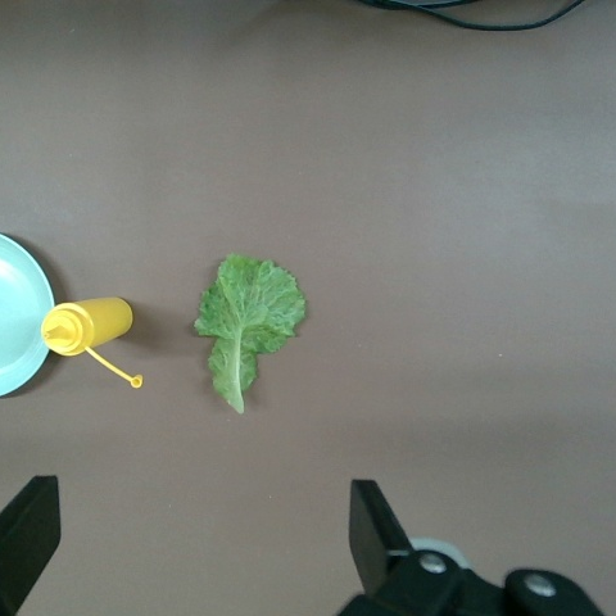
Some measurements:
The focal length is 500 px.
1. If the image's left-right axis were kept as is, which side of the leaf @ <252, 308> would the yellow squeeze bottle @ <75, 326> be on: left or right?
left
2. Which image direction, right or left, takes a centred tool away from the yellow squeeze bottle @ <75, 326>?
right
